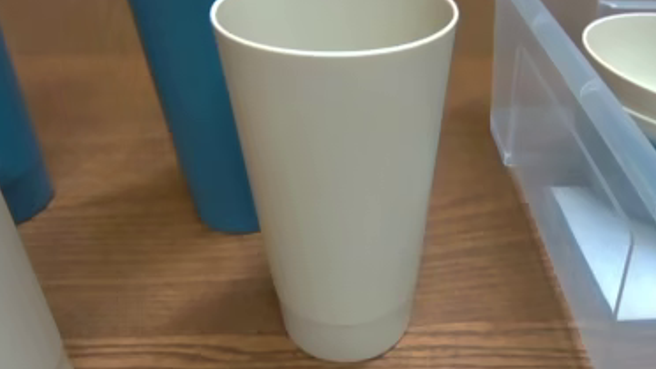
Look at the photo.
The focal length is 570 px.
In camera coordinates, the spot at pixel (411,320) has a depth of 30 cm.
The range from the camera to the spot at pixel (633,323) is 21 cm.
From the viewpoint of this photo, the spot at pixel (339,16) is 25 cm away.
